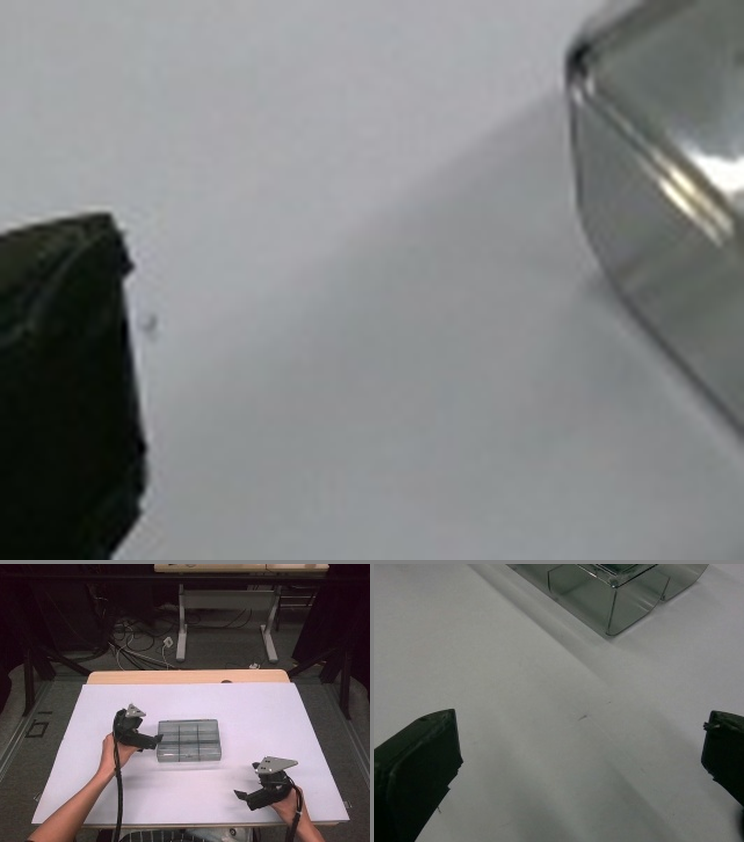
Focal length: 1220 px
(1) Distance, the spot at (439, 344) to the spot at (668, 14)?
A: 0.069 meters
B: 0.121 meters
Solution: A
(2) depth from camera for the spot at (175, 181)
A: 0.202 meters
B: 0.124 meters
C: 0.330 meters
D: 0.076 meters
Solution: A
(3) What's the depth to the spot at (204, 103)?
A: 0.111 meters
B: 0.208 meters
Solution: B
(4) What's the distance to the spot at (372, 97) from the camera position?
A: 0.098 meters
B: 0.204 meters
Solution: B
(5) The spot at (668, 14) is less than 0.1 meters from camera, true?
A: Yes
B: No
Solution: B
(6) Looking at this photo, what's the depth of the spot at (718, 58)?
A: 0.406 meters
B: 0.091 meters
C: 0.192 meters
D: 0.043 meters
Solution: C
